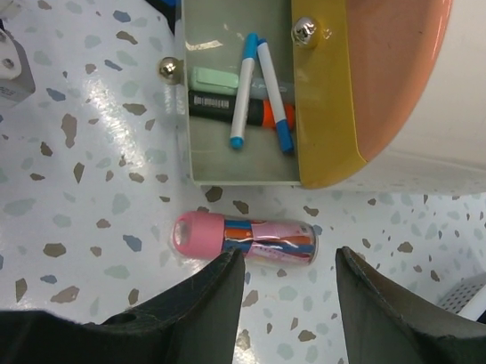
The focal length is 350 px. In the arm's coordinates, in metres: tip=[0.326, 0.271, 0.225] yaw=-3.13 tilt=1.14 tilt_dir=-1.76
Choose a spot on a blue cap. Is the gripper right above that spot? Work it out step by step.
Blue cap: pixel (250, 51)
Spot straight below the gripper: (201, 275)
Error right in the image ≈ 0.025 m
Error up in the image ≈ 0.218 m
Image right, in the arm's axes = (cos(yaw), sin(yaw)) = (cos(-3.13), sin(-3.13)) = (-1.000, -0.012)
Image up, in the arm's axes = (-sin(yaw), cos(yaw)) = (0.012, -1.000)
Move = error right × image right + error up × image up = 0.025 × (-1.000, -0.012) + 0.218 × (0.012, -1.000) = (-0.022, -0.218) m
Target = tip + move = (0.326, 0.271) + (-0.022, -0.218) = (0.304, 0.053) m
Length of the move = √((-0.022)² + (-0.218)²) = 0.219 m
Lined up (within 0.02 m)? 0.219 ≥ 0.02, so no
